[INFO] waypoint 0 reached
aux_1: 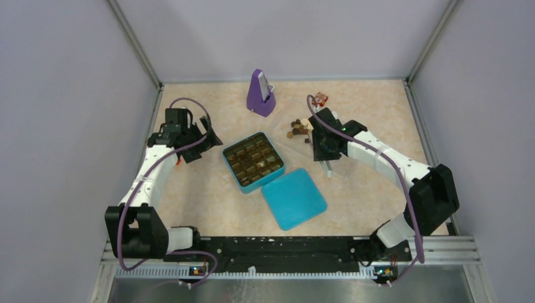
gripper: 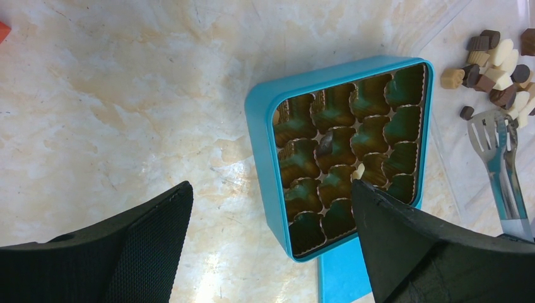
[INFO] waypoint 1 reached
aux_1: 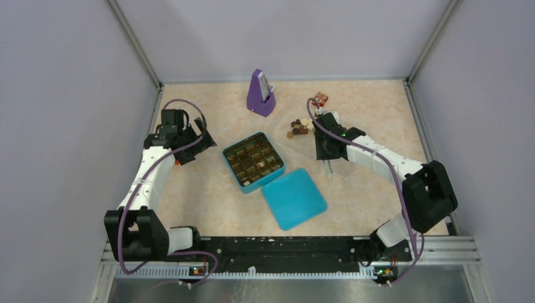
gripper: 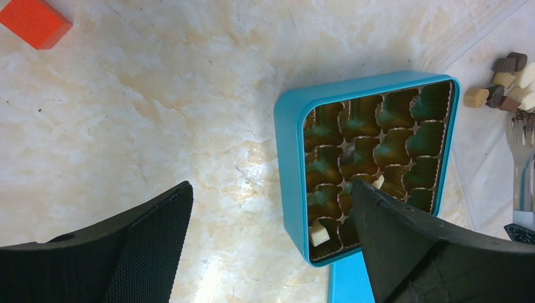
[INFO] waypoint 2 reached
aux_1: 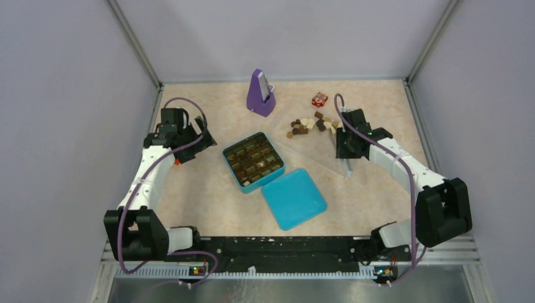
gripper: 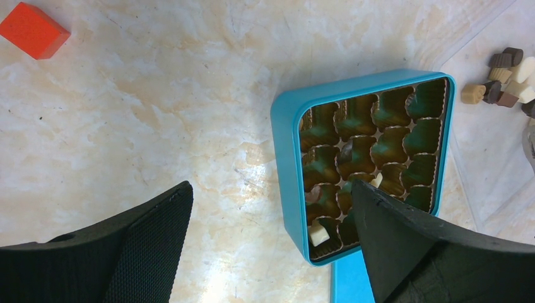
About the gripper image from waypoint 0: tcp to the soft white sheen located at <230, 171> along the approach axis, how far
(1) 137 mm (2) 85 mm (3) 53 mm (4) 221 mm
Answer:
2
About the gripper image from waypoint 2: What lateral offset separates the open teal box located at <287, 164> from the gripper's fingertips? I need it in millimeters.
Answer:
15 mm right
